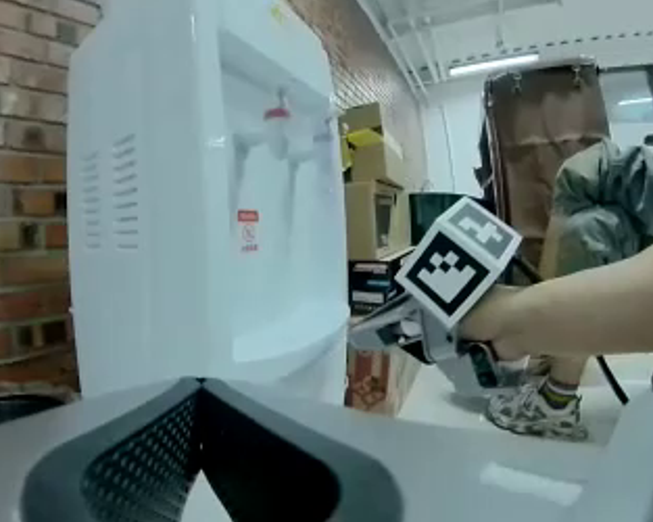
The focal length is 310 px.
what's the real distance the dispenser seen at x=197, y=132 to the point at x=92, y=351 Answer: Estimated: 31.0 centimetres.
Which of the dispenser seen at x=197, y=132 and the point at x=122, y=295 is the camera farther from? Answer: The point at x=122, y=295 is farther.
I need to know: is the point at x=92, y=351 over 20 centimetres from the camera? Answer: Yes
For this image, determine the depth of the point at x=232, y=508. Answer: I'd say 9.1 centimetres.
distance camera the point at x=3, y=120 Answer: Somewhere near 29.4 centimetres.
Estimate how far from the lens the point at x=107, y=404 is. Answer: I'd estimate 7.5 centimetres.
